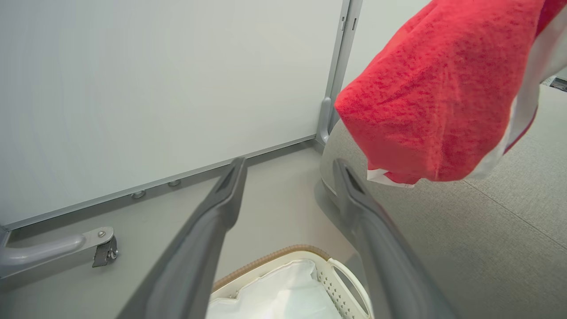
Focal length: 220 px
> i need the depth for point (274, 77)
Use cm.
64.7 cm
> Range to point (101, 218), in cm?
58.7 cm
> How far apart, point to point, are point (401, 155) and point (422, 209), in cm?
29.8 cm
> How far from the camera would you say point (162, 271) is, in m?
0.055 m
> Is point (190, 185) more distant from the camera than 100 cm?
no
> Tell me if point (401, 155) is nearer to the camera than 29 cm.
yes
